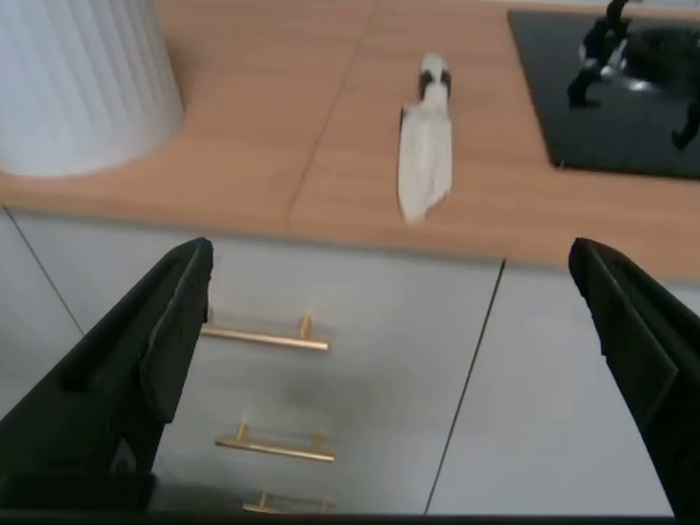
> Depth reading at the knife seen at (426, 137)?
roughly 14.9 inches
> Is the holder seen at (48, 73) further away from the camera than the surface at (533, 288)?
nope
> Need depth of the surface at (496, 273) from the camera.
roughly 14.4 inches
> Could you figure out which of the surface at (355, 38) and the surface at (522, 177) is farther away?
the surface at (355, 38)
